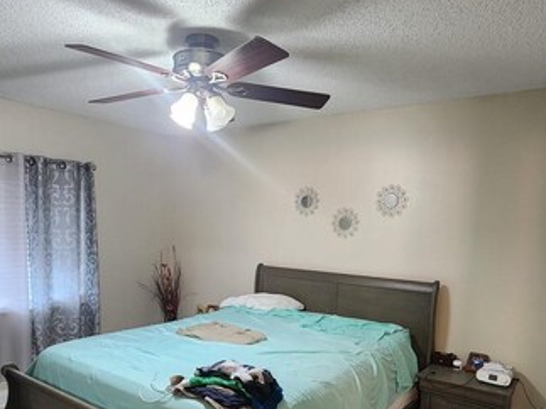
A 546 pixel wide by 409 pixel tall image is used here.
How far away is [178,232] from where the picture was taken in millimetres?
4946

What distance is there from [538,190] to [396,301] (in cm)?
121

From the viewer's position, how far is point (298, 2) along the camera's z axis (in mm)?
2050

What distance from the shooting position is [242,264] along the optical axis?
444 centimetres

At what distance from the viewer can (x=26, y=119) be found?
12.6 ft

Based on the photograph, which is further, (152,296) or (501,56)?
(152,296)

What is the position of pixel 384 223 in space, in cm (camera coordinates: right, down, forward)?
(89, 18, 357)

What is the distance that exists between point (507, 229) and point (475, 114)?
83cm

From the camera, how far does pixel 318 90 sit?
3.25 meters

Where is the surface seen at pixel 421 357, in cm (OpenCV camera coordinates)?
(109, 113, 312)

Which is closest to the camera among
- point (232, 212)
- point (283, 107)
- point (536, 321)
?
point (536, 321)

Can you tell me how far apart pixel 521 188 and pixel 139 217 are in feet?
11.4

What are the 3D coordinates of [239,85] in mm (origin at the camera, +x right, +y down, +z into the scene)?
(-173, -576, 2393)

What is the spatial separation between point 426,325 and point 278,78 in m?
2.00

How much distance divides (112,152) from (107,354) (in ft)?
8.17

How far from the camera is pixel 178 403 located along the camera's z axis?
5.93ft

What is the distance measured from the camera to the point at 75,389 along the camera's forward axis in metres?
2.20

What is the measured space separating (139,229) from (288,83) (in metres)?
2.43

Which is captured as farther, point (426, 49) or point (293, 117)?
point (293, 117)

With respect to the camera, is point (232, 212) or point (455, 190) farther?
point (232, 212)

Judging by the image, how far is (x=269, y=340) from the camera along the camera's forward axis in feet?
9.49

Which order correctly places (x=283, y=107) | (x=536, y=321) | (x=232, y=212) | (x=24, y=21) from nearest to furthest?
(x=24, y=21)
(x=536, y=321)
(x=283, y=107)
(x=232, y=212)

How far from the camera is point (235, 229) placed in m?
4.51
